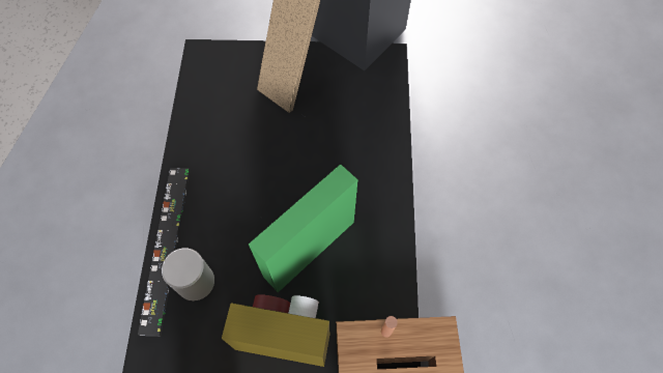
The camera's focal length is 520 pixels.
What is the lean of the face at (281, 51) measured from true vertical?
23 deg.
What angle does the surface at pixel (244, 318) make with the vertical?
90 deg.
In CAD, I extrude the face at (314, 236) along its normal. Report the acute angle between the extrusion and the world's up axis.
90 deg.
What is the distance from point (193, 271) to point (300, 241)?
0.10 meters.
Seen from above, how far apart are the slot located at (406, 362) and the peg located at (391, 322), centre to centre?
0.03 meters.
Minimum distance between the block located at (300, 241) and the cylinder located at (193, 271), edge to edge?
0.05 meters.
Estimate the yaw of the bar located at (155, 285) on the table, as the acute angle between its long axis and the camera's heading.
3 deg.
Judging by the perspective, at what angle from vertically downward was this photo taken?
25 deg.
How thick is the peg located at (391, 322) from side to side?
0.01 meters.
